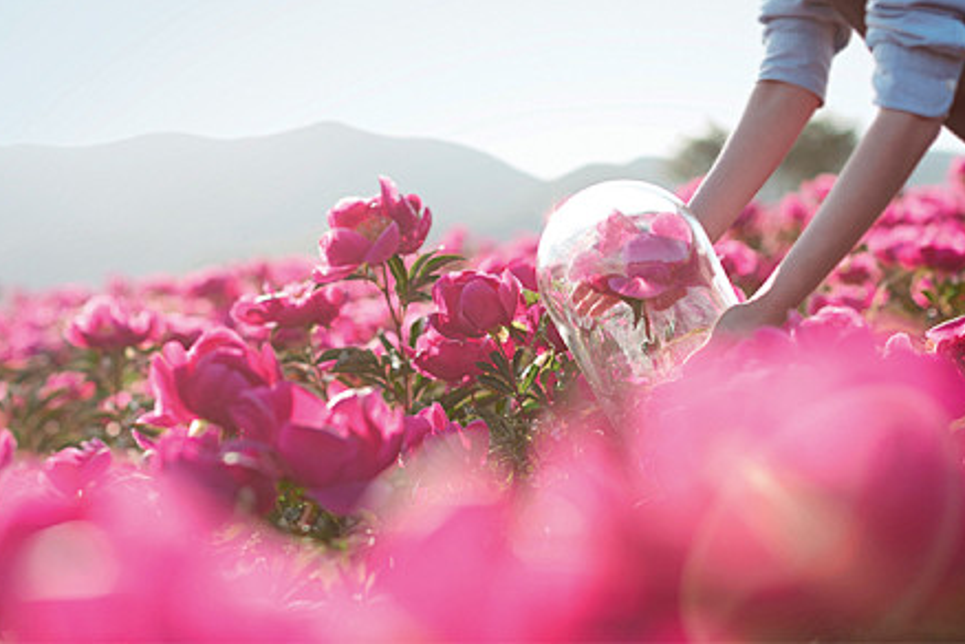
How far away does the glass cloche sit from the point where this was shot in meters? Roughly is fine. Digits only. 1.3
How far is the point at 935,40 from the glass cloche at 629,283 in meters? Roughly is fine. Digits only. 0.4
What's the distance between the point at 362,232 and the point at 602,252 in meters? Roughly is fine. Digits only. 0.3
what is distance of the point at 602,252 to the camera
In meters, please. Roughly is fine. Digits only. 1.3
